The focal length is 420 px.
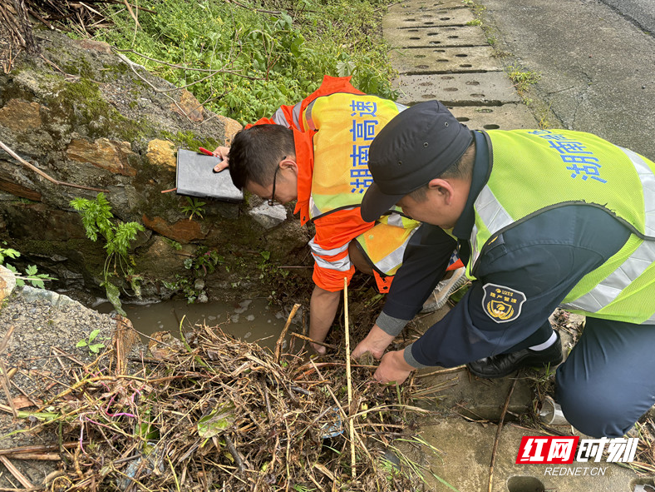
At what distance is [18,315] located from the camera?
1.83m

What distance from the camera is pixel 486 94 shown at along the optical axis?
426cm

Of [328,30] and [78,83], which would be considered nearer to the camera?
[78,83]

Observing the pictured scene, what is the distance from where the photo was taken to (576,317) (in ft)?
8.23

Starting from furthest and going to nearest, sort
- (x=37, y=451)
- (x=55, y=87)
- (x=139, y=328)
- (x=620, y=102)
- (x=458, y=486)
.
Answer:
(x=620, y=102) > (x=139, y=328) > (x=55, y=87) > (x=458, y=486) > (x=37, y=451)

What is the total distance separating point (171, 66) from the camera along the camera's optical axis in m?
3.12

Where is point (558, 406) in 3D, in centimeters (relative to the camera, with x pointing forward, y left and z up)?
(203, -113, -79)

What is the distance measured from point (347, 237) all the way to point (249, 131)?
2.38 feet

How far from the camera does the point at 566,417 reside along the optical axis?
6.34 ft

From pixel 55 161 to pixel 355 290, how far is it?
6.39 ft

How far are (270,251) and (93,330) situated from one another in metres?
1.18

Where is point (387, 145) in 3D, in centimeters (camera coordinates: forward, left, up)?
(141, -20, 34)

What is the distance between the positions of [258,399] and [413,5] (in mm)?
6515

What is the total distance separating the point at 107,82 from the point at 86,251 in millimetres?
1074

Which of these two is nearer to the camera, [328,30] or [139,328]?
[139,328]

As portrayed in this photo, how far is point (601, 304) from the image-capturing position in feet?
5.20

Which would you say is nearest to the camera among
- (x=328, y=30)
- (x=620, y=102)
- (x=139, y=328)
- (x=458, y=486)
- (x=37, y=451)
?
(x=37, y=451)

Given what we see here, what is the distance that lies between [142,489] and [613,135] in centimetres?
418

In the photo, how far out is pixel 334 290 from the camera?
7.31 feet

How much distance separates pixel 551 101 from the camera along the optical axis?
4078 mm

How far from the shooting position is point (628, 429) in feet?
6.07

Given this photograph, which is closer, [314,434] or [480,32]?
[314,434]

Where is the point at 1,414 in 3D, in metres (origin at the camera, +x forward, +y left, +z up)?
(1.54, 1.21, -0.62)
